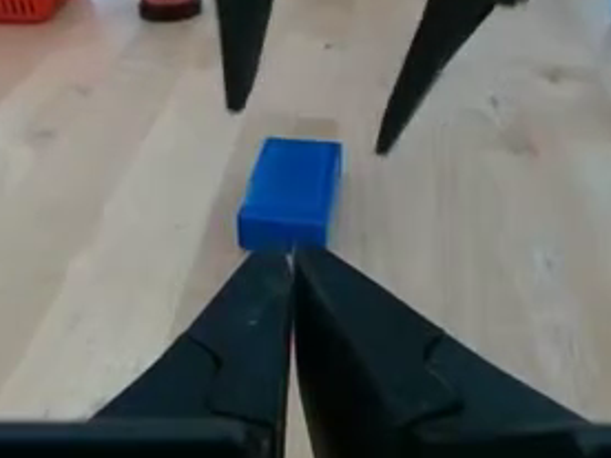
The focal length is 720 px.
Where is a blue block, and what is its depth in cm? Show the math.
Pixel: (286, 209)
Opposite edges: (246, 192), (334, 198)
Size in pixels = √((334 - 246)² + (198 - 192)²) = 88 px
True size ≈ 3.5 cm
Depth = focal length × true size / size in pixels = 720 × 3.5 / 88 = 28.6 cm
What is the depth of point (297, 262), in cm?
9.8
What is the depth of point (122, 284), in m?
0.269
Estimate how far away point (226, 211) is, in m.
0.305
